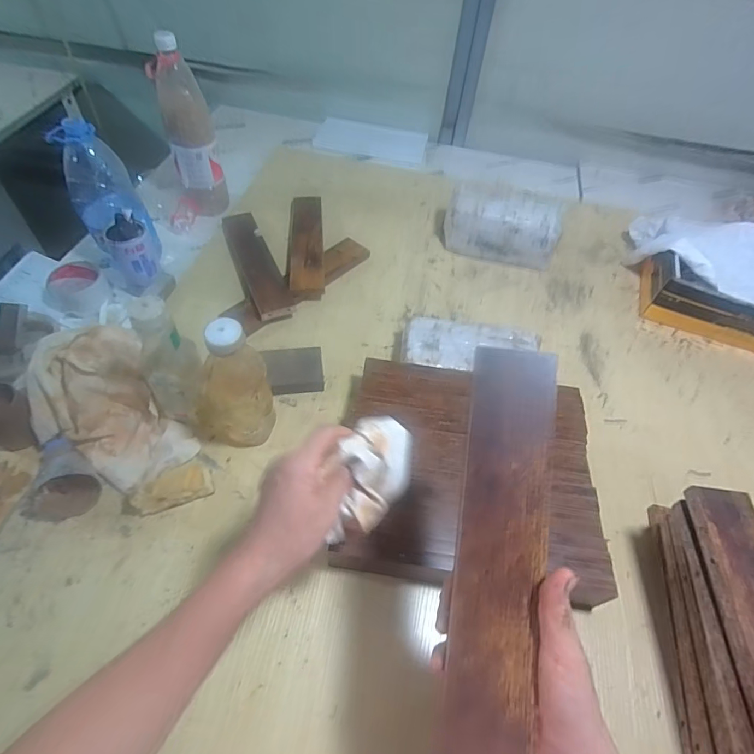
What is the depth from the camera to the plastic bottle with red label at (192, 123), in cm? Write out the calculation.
Opposite edges: (158, 29), (217, 216)
Actual size across the view ≈ 36.8 cm
Size in pixels = √((217 − 158)² + (216 − 29)²) = 196 px
Focal length ≈ 440 px
Depth = focal length × actual size / size in pixels = 440 × 36.8 / 196 = 82.6 cm
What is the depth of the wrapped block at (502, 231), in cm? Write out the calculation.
Opposite edges: (445, 214), (559, 237)
Actual size across the view ≈ 23.2 cm
Size in pixels = √((559 − 445)² + (237 − 214)²) = 116 px
Depth = focal length × actual size / size in pixels = 440 × 23.2 / 116 = 88.0 cm
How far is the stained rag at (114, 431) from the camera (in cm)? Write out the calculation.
Opposite edges: (35, 481), (213, 481)
Actual size across the view ≈ 22.9 cm
Size in pixels = 213 − 35 = 178 px
Depth = focal length × actual size / size in pixels = 440 × 22.9 / 178 = 56.6 cm
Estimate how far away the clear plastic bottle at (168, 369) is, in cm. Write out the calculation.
Opposite edges: (151, 295), (190, 427)
Actual size across the view ≈ 17.1 cm
Size in pixels = √((190 − 151)² + (427 − 295)²) = 138 px
Depth = focal length × actual size / size in pixels = 440 × 17.1 / 138 = 54.5 cm
